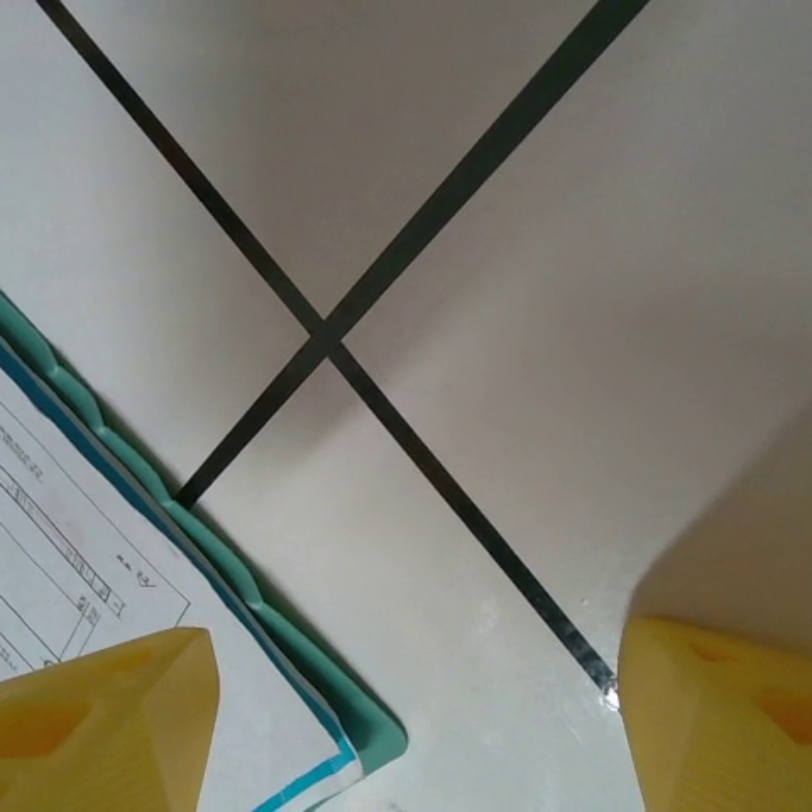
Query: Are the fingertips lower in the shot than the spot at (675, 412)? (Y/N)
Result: Y
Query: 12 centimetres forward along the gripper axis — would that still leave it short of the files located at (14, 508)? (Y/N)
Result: N
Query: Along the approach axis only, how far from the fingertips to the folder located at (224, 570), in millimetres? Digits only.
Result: 38
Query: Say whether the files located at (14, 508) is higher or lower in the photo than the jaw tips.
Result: higher
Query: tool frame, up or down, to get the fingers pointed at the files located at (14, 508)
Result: down
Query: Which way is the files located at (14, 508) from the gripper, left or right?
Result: left
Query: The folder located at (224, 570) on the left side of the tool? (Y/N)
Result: Y
